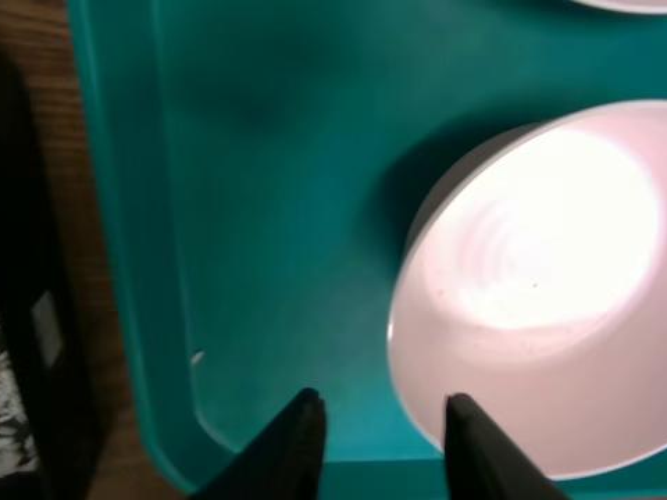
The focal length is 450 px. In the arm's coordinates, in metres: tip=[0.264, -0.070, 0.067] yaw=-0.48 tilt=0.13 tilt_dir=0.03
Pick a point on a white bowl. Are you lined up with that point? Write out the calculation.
White bowl: pixel (609, 259)
Going straight down, the gripper lands at: (361, 264)
Gap right in the image: about 0.092 m
Gap up in the image: about 0.001 m
Image right, in the arm's axes = (cos(yaw), sin(yaw)) = (cos(-0.48), sin(-0.48)) = (0.887, -0.462)
Image up, in the arm's axes = (-sin(yaw), cos(yaw)) = (0.462, 0.887)
Move = gap right * image right + gap up * image up = 0.092 * (0.887, -0.462) + 0.001 * (0.462, 0.887) = (0.082, -0.042) m
Goal = tip + move = (0.264, -0.070) + (0.082, -0.042) = (0.346, -0.112) m
Length of the move = sqrt(0.082^2 + (-0.042)^2) = 0.092 m
Lined up (within 0.02 m)? 0.092 >= 0.02, so no
